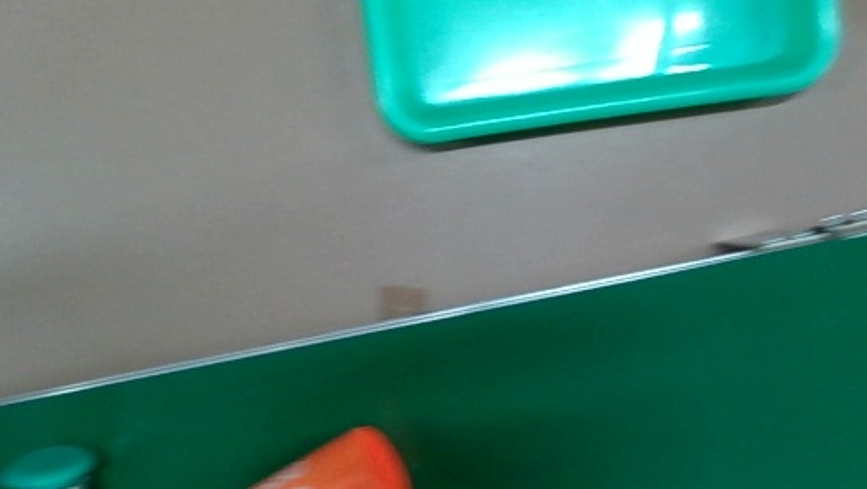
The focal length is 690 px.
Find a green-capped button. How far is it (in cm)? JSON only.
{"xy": [47, 470], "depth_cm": 35.1}
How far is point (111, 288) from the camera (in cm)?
42.1
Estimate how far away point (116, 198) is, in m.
0.414
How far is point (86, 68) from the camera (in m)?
0.405
